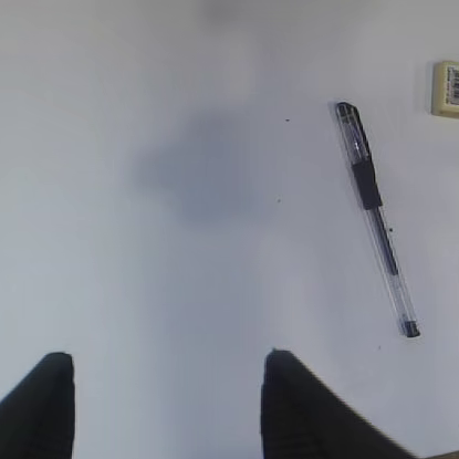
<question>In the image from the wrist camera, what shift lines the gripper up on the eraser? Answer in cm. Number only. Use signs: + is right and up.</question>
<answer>[18.0, 4.2]</answer>
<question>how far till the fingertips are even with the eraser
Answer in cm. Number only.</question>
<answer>25.9</answer>
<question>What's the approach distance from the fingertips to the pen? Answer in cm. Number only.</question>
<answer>22.7</answer>
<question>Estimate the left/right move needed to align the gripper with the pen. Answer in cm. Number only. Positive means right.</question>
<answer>13.1</answer>
